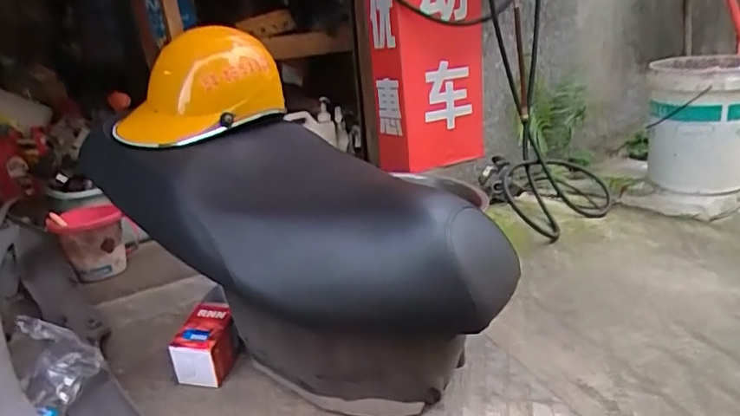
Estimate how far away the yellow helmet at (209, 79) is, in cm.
87.0
